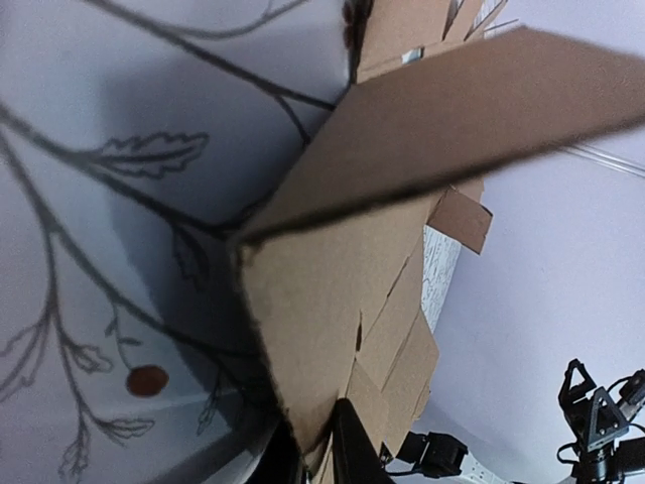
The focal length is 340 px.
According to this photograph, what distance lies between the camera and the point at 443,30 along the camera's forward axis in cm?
12.8

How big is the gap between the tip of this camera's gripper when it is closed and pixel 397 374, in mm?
127

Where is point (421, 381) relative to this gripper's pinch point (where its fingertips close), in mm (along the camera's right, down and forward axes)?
(75, 54, 138)

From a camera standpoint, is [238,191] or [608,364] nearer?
[238,191]

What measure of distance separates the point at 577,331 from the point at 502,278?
24.3 centimetres

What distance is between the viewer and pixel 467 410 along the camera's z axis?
0.715 metres

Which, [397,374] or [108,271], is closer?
[108,271]

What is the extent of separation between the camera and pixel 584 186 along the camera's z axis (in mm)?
713

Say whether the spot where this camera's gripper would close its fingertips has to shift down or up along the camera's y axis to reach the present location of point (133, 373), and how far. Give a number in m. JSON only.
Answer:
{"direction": "up", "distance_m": 0.034}

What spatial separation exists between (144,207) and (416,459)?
26.70 inches

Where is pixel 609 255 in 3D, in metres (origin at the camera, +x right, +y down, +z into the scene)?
(0.728, 0.047, 0.652)

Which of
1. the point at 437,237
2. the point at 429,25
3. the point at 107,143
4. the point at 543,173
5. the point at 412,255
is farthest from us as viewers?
the point at 543,173

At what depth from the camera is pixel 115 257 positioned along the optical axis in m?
0.035

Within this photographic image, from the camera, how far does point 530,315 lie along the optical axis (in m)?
0.707

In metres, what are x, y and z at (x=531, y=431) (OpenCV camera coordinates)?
(0.519, 0.476, 0.639)

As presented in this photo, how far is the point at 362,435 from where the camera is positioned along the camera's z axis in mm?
72

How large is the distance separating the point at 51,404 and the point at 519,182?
37.46 inches

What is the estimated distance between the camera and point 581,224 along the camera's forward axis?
0.699m

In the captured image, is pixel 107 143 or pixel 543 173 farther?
pixel 543 173

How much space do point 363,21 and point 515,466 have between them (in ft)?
3.186

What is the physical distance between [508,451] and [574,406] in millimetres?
397

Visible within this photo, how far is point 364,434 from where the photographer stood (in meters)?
0.073

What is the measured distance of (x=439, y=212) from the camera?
21.6cm

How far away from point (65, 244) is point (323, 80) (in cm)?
5.4

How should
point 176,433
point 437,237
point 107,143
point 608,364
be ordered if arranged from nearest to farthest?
point 107,143 < point 176,433 < point 437,237 < point 608,364

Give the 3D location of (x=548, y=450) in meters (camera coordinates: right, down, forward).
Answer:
(0.569, 0.530, 0.608)

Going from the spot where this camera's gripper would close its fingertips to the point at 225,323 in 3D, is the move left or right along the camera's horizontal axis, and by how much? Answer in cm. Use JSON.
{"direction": "left", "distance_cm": 1.7}
